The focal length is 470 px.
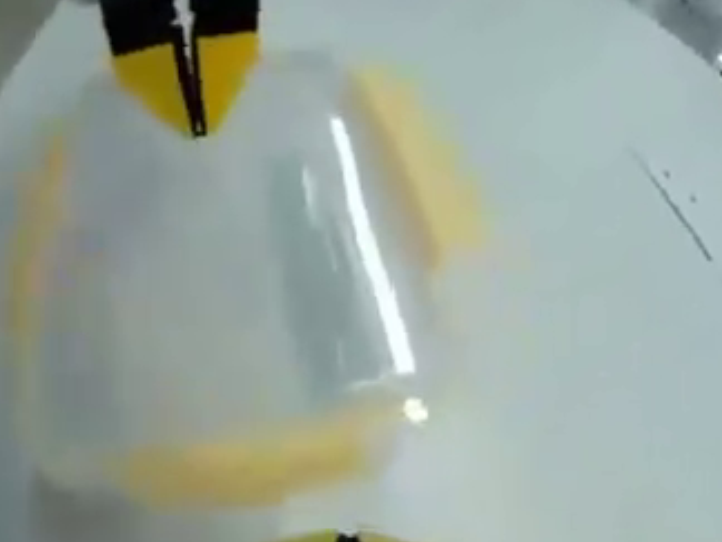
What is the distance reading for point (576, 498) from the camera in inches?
6.76

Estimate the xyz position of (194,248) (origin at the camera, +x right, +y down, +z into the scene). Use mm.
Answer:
(-84, -13, 229)

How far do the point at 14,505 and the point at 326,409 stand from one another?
0.474ft

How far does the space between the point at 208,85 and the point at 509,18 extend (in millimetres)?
522

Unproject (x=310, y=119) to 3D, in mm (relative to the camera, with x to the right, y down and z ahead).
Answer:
(-33, -105, 309)

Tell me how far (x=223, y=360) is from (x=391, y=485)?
88 millimetres

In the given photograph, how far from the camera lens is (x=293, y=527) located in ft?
0.505

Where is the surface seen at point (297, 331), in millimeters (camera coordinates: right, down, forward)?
(-28, 27, 207)

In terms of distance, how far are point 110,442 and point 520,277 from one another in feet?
0.710

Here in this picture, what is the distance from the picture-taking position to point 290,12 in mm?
437

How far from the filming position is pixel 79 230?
228 millimetres

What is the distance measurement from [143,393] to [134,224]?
10.1cm

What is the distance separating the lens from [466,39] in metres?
0.445

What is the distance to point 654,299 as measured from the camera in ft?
0.827

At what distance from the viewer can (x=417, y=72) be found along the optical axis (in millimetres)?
375

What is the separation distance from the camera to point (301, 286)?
0.222 meters

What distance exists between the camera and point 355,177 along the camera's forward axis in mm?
275

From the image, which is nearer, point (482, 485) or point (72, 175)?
point (482, 485)

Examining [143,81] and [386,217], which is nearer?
[143,81]

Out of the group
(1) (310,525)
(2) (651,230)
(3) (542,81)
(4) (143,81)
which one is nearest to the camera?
(4) (143,81)

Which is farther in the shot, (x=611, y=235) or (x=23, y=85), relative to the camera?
(x=23, y=85)

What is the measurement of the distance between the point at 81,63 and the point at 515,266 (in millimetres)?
408

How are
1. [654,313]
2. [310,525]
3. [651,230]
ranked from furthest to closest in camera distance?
1. [651,230]
2. [654,313]
3. [310,525]
